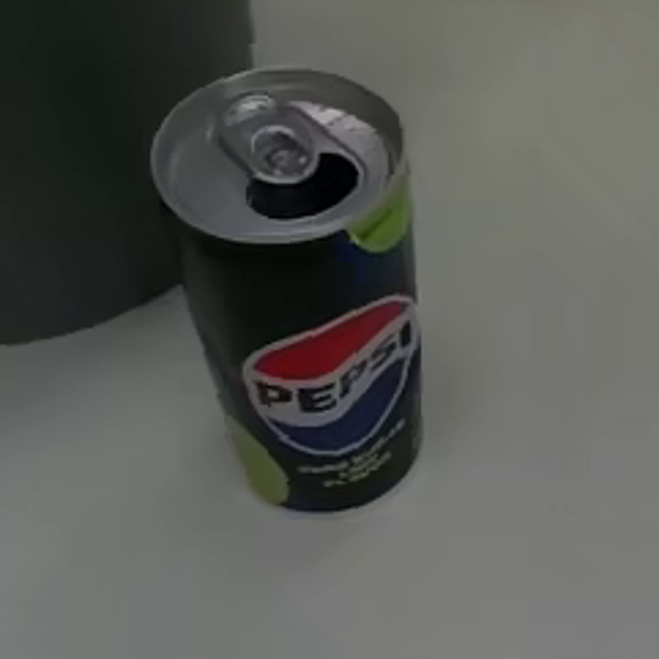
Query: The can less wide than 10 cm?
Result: Yes.
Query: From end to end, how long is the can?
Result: Approx. 11 cm.
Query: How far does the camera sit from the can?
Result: Approx. 22 cm.
